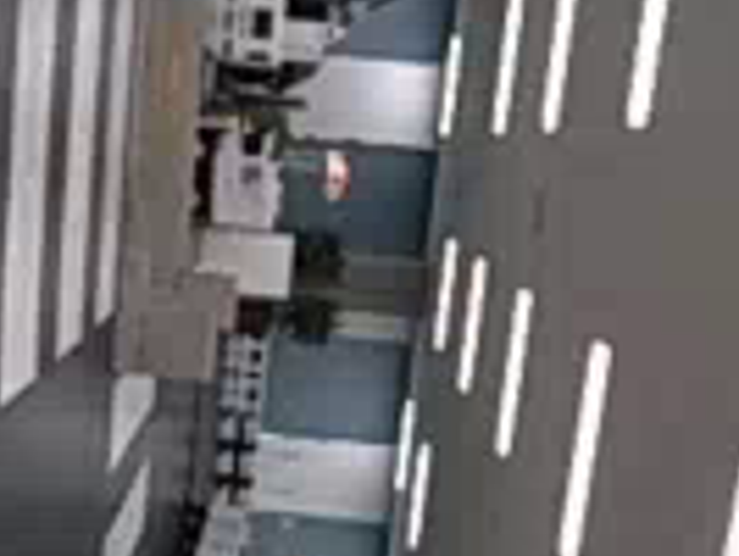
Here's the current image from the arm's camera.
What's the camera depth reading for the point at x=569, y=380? 7.4 metres.
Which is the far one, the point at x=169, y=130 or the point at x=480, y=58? The point at x=480, y=58.
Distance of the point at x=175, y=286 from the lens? 7.7 metres.
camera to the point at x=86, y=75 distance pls 5.1 metres.
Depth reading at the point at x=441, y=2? 11.5 metres.
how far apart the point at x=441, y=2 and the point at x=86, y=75 6.9 metres.
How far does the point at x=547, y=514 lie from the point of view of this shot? 7.5 metres.
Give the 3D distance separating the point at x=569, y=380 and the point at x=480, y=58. 4.5 metres.
